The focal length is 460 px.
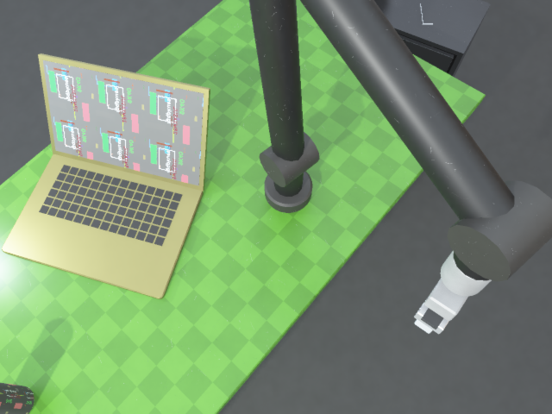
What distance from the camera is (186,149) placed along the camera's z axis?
0.859 meters

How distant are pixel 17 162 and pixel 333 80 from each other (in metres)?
1.505

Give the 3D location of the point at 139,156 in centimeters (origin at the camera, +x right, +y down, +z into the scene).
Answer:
(-26.8, -9.9, 89.2)

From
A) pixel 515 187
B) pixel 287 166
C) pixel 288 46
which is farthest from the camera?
pixel 287 166

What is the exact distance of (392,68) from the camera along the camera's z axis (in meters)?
0.431

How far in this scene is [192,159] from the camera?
86.7cm

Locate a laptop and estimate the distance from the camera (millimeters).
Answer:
(116, 176), 915 millimeters

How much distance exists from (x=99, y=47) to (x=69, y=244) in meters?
1.620

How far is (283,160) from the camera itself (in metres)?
0.752

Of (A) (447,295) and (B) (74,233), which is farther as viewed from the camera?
(B) (74,233)

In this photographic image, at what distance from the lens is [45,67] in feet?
2.748

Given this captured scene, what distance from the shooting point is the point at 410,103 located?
43.6cm

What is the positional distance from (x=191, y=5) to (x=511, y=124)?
1555 millimetres

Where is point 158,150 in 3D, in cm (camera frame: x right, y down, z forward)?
(-22.6, -10.8, 87.4)

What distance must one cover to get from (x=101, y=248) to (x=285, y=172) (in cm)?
38.1

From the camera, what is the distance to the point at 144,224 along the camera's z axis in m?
0.869

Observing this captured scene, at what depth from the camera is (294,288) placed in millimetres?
829

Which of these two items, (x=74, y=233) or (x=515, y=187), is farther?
(x=74, y=233)
